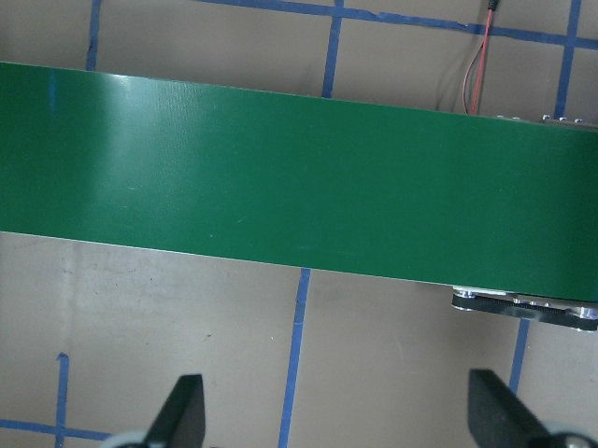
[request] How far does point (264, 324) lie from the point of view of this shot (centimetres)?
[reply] About 46 cm
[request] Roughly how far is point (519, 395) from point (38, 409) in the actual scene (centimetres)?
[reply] About 53 cm
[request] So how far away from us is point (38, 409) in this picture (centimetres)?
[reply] About 48 cm
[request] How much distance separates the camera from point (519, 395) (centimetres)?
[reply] About 47 cm
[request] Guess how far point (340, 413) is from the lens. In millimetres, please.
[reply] About 473 mm
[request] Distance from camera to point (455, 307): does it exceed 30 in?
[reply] No
